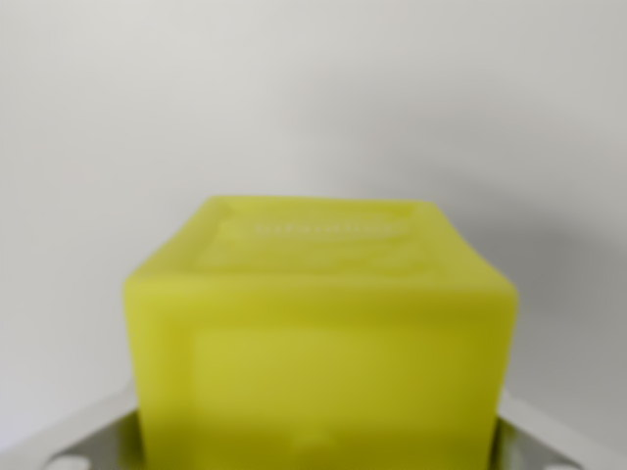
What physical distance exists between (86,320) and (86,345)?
0.053 ft

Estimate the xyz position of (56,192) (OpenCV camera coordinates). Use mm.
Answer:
(-146, -24, 275)

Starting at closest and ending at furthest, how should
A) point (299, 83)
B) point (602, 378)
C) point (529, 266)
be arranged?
point (299, 83) → point (529, 266) → point (602, 378)

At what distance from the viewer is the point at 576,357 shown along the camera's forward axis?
0.305 m

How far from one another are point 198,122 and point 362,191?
96 mm

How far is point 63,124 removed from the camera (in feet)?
0.869

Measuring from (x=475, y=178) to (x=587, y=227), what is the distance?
7.1 cm

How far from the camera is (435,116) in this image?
264mm

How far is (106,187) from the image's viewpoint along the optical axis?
0.900 feet

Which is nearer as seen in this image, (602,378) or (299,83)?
(299,83)

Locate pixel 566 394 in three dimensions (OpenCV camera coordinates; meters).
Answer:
(0.153, 0.098, 0.312)

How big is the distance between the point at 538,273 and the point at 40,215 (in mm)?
284

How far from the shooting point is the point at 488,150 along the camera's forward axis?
0.269 meters

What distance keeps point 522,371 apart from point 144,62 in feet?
0.919

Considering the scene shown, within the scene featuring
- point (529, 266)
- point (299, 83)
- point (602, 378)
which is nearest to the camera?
point (299, 83)

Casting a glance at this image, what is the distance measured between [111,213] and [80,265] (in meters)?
0.037

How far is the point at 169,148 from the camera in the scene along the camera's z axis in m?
0.268

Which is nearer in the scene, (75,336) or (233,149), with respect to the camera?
(233,149)

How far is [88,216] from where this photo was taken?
279mm

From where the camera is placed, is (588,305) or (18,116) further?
(588,305)

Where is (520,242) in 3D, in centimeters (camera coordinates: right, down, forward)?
(11.4, 0.3, 28.4)

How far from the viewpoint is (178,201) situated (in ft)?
0.907

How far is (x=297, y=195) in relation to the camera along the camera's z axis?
10.84 inches
